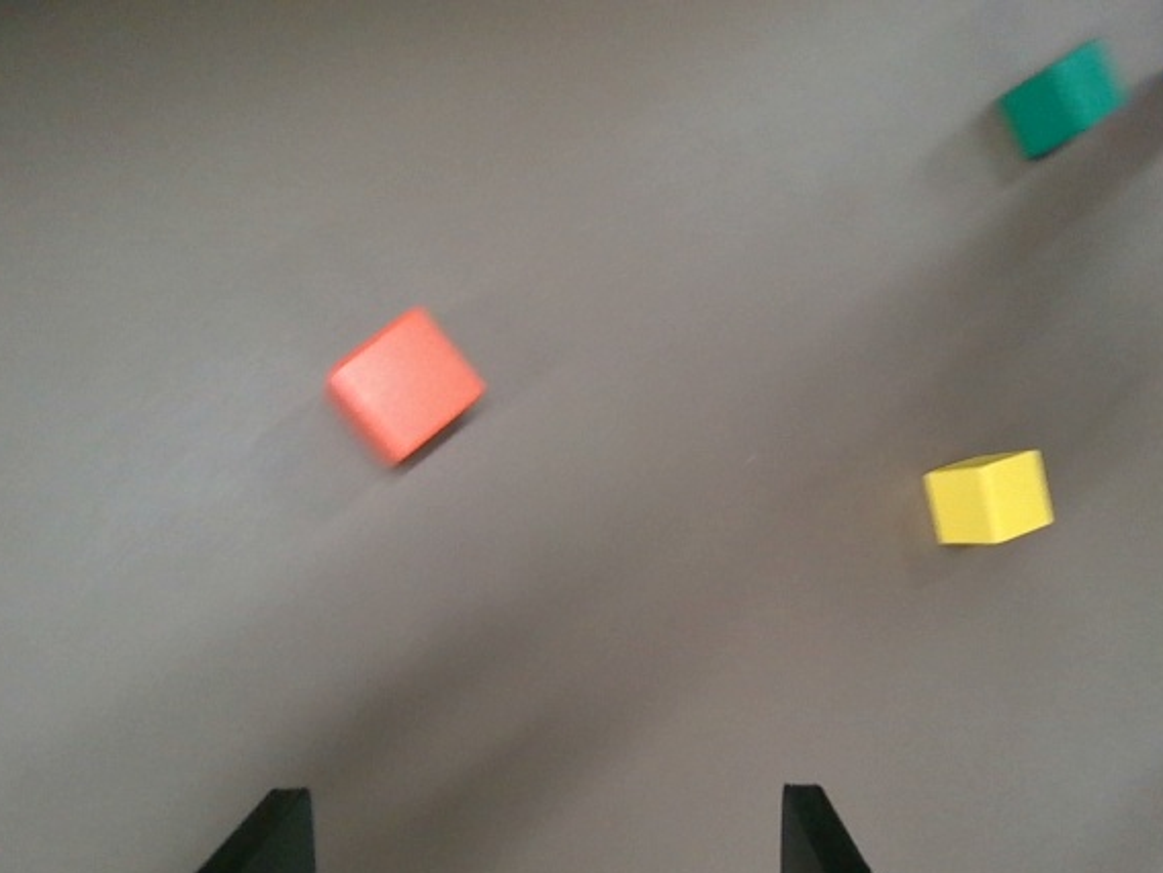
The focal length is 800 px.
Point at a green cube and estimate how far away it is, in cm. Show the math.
Position in the image: (1078, 91)
Edge pixels: (1046, 69), (1084, 133)
Apparent size = √((1084 − 1046)² + (133 − 69)²) = 74 px
True size ≈ 4.9 cm
Depth = focal length × true size / apparent size = 800 × 4.9 / 74 = 53.0 cm
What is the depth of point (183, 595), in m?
0.353
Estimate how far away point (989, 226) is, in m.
0.551
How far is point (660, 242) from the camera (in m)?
0.452
